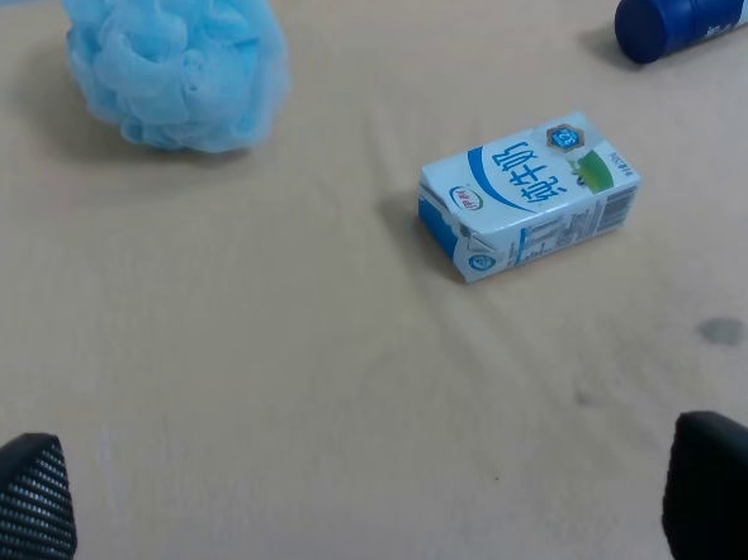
Advance the TCP 5.3 inches along its approach direction: would it remain short of the carton located at column 526, row 197? True or false? Answer: true
I need to line up with the carton located at column 526, row 197. How far sideways? No need to be exact. Answer: right: 4 inches
